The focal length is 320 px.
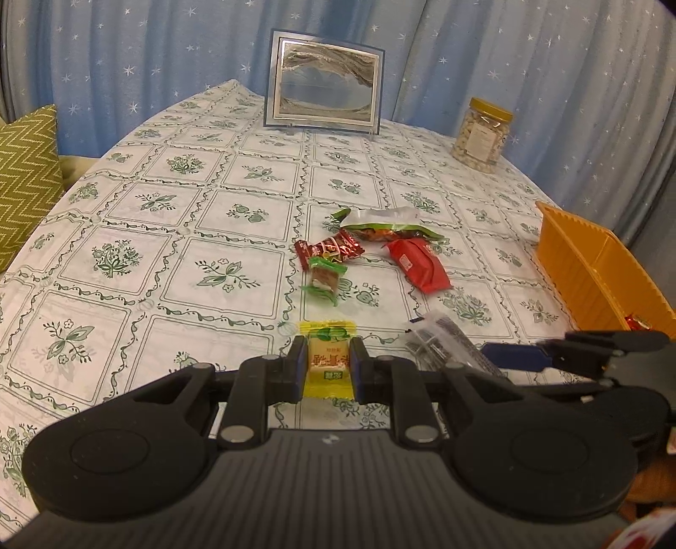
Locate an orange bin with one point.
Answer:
[592,270]

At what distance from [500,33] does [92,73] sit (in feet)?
3.900

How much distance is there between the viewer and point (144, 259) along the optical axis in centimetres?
22.5

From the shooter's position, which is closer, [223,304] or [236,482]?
[236,482]

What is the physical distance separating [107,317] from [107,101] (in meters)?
0.899

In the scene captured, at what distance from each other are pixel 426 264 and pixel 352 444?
220 millimetres

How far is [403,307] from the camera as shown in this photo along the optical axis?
247 mm

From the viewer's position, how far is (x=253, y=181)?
0.348 metres

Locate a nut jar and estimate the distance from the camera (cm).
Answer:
[481,135], 53.2 cm

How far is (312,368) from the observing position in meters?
0.139

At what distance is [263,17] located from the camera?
581 millimetres

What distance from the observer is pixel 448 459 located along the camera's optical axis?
0.171 feet

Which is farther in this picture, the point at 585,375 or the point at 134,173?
the point at 134,173

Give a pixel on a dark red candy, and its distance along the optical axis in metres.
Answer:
(330, 250), 0.261 metres

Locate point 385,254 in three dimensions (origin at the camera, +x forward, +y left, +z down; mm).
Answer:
(294, -53, -12)

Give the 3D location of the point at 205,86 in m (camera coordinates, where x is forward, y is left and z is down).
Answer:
(0.692, 0.327, -0.477)

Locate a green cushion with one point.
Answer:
[25, 177]

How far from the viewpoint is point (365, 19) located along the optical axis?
0.581m

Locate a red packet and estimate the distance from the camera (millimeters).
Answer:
(420, 264), 260 millimeters

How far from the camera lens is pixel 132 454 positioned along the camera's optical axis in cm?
4.6

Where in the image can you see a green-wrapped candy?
[325, 281]

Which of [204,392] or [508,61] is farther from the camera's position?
[508,61]

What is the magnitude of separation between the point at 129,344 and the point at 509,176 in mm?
726
